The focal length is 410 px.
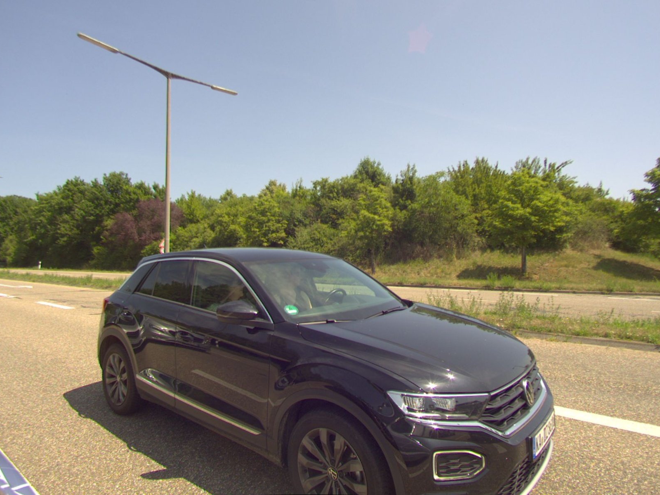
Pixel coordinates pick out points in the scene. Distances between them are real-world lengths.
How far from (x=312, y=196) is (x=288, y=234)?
717 centimetres

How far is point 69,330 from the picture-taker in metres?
8.10

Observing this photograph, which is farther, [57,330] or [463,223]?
[463,223]

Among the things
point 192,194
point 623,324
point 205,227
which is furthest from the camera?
point 192,194

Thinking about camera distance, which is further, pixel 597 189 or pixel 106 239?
pixel 106 239

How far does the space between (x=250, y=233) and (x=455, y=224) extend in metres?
16.0

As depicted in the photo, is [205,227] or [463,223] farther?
[205,227]

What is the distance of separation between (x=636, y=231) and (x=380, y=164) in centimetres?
2126

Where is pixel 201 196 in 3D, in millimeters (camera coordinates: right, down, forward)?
(-18164, -7024, 57133)

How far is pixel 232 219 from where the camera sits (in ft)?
125

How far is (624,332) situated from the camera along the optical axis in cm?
685

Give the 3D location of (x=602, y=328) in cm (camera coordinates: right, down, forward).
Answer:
(464, 135, 724)

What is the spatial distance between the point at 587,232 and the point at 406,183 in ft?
43.1

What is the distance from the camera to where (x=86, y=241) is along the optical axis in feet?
184

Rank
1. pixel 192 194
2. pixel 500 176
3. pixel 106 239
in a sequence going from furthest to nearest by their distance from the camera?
pixel 106 239
pixel 192 194
pixel 500 176

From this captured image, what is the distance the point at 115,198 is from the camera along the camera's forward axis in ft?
179

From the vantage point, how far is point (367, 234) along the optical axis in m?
31.3

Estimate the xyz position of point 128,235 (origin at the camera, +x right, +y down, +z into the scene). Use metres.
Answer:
(-22.40, -1.27, 44.71)

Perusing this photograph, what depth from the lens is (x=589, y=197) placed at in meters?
36.7

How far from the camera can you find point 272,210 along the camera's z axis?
111 feet

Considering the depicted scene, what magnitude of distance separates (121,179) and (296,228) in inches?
1297

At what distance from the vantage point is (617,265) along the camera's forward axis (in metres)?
27.2

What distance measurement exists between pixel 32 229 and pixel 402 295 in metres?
81.0
